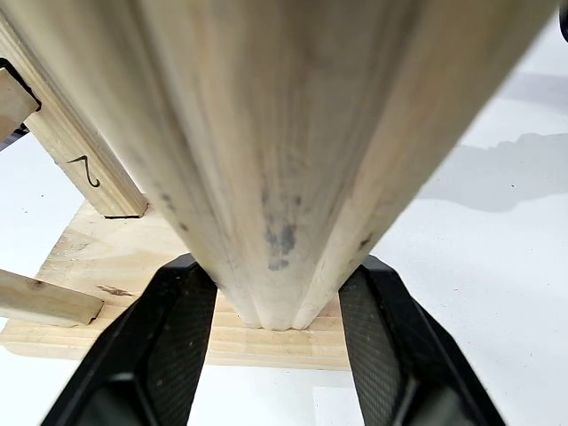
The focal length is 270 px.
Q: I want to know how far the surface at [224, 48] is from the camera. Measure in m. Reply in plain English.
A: The depth of the surface at [224, 48] is 0.029 meters.
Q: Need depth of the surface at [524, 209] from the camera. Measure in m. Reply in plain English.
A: The surface at [524, 209] has a depth from the camera of 0.218 meters.
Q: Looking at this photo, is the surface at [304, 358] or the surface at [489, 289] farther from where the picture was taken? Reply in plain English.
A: Between the surface at [304, 358] and the surface at [489, 289], the more distant from the lens is the surface at [489, 289].
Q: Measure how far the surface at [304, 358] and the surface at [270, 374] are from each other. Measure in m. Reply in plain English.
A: The segment joining the surface at [304, 358] and the surface at [270, 374] has a length of 0.027 meters.
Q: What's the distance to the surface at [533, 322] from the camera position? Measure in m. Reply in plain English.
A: Relative to the camera, the surface at [533, 322] sits at a depth of 0.168 meters.
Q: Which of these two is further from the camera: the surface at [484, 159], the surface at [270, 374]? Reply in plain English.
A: Of the surface at [484, 159] and the surface at [270, 374], the camera is farther from the surface at [484, 159].
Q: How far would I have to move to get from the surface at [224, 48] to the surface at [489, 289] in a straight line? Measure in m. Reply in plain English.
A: From the surface at [224, 48] to the surface at [489, 289] it is 0.220 meters.
